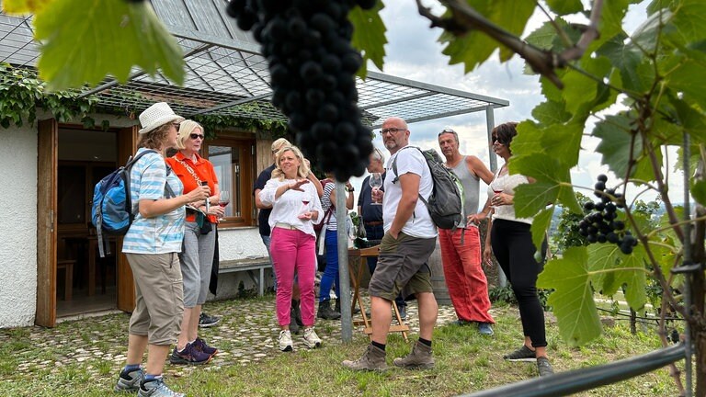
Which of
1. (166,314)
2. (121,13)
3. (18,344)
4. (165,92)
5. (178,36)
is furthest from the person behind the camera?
(165,92)

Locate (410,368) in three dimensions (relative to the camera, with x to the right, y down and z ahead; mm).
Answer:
(478, 1411, 4395)

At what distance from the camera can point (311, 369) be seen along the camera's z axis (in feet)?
14.6

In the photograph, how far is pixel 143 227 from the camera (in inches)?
140

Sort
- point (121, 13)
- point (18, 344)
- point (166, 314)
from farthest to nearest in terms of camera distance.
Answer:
point (18, 344), point (166, 314), point (121, 13)

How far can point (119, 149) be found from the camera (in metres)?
7.66

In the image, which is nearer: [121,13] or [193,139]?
[121,13]

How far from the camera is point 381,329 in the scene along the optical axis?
13.6ft

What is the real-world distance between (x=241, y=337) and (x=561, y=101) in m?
5.38

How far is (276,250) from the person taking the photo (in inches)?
197

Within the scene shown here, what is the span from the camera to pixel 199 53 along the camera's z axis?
5.53m

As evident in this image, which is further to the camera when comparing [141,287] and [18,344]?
[18,344]

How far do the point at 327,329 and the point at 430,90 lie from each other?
3.14 meters

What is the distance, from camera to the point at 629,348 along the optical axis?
518 centimetres

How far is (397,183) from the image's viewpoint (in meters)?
4.11

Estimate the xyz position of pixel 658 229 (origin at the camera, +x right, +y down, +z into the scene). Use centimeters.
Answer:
(55, 6, 95)

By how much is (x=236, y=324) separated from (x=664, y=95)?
621 centimetres

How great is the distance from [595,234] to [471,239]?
14.1 feet

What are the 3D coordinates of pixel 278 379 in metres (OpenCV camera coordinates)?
(-0.60, 1.46, 4.24)

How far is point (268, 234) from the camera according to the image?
610 centimetres

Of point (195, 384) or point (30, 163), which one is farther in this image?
point (30, 163)

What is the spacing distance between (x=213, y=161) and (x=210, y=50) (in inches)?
150

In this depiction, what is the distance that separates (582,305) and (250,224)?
8.20m
